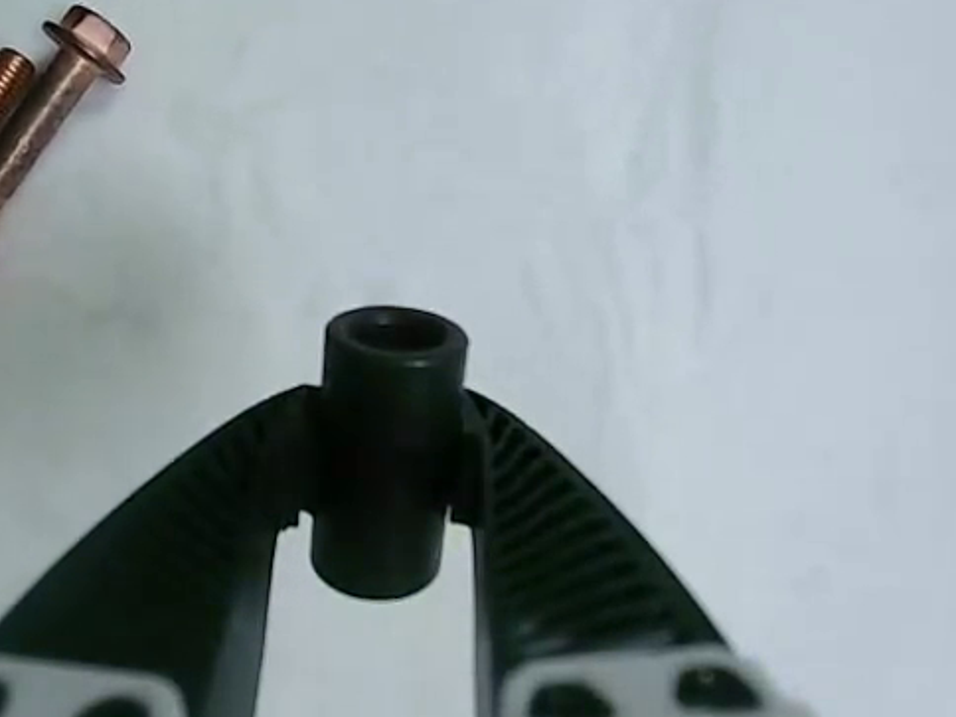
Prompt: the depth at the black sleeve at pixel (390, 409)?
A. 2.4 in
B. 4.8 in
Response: B

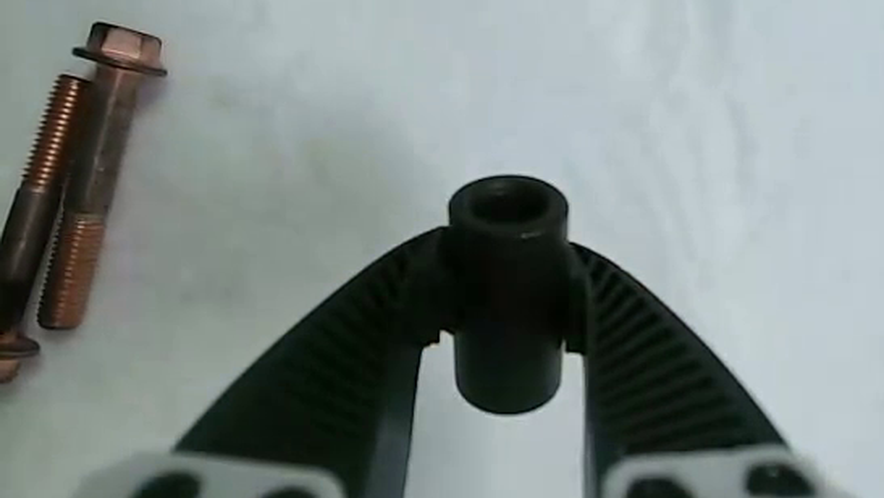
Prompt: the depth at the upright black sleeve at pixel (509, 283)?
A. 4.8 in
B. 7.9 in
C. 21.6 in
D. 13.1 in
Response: A

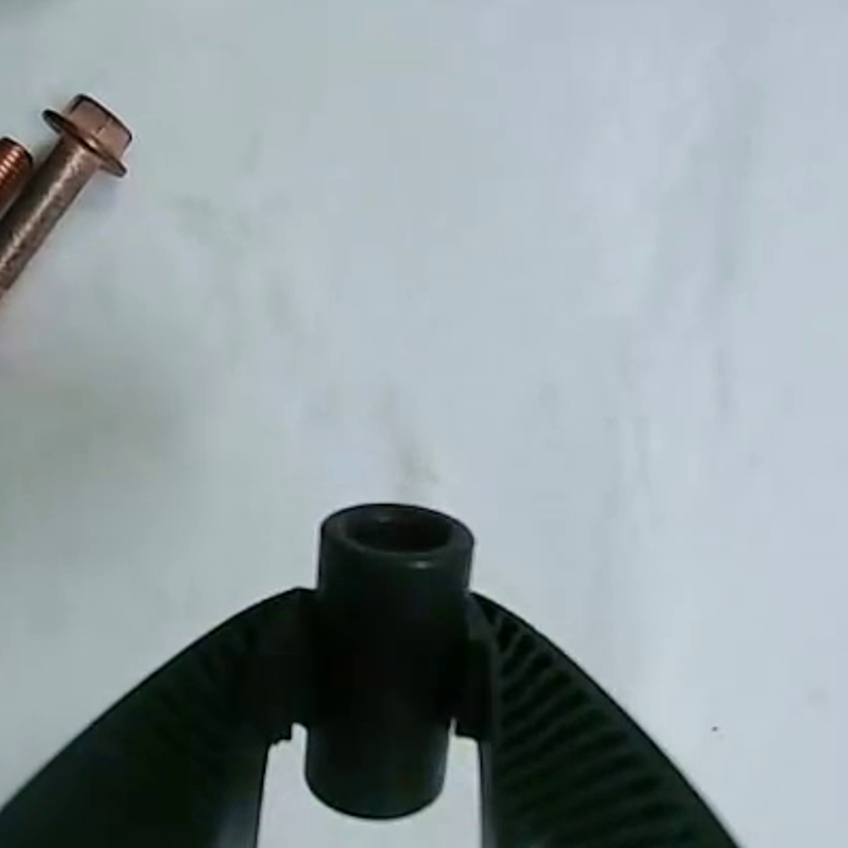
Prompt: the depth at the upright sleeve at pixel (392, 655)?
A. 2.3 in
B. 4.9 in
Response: B

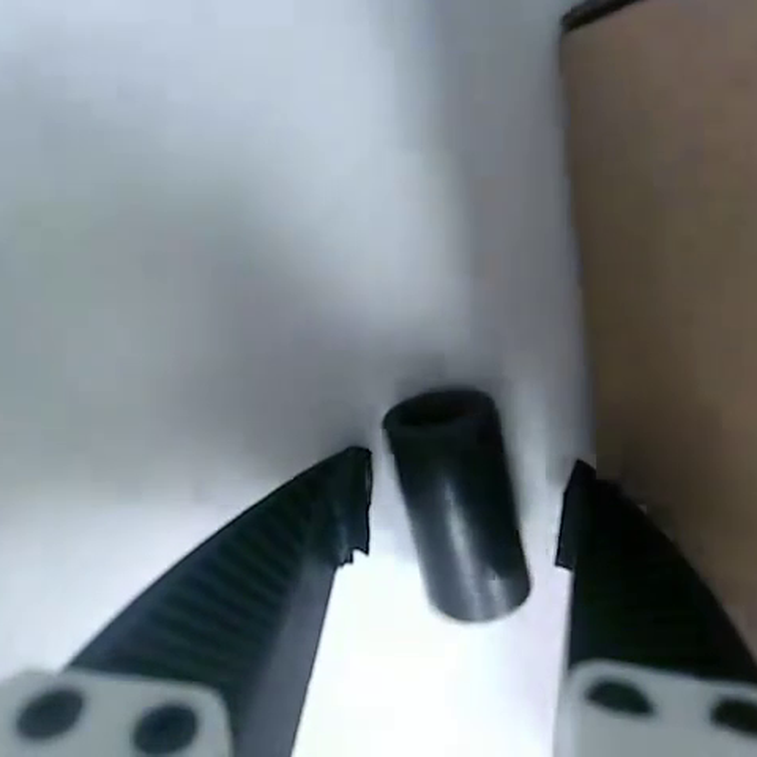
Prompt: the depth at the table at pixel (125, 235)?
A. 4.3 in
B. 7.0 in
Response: A

